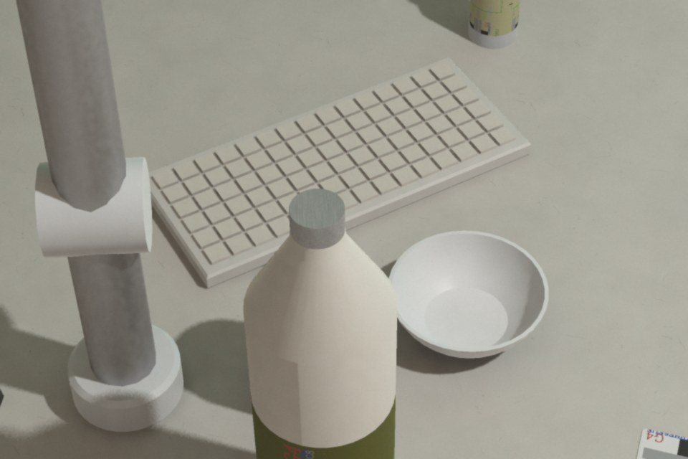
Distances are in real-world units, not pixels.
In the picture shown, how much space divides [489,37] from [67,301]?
1.492ft

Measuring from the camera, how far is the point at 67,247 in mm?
979

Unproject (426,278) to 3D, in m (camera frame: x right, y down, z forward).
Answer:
(0.063, 0.038, 1.188)

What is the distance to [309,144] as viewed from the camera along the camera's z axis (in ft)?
4.229

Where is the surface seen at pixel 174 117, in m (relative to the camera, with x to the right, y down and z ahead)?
(-0.147, -0.097, 1.340)

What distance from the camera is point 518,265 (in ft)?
3.867

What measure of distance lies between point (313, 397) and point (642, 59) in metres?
0.634

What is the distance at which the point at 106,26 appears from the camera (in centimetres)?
142.6

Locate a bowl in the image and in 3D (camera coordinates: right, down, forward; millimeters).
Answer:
(469, 293), at (96, 49, 1191)

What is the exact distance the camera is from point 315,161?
4.183 feet

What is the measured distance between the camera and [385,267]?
47.87 inches

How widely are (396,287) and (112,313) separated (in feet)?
0.759

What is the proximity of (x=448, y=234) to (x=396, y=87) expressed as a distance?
0.199 meters

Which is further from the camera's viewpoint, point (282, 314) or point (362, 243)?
point (362, 243)

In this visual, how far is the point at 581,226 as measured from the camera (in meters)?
1.244

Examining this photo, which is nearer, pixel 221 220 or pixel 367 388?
pixel 367 388

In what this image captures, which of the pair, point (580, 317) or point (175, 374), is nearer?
point (175, 374)

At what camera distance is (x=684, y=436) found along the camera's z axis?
3.613ft
